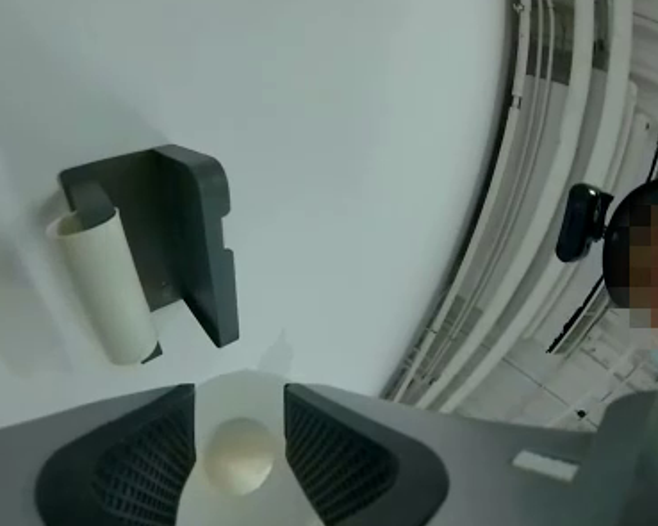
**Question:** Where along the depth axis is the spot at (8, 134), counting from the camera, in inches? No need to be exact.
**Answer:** about 4 inches

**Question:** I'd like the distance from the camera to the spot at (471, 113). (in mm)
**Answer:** about 870 millimeters

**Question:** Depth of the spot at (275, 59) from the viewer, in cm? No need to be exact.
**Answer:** about 25 centimeters

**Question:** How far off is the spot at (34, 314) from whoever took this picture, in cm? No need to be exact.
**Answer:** about 15 centimeters

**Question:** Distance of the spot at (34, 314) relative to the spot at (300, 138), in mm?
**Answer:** about 365 millimeters

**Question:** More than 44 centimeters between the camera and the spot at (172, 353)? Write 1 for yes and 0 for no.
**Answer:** 0

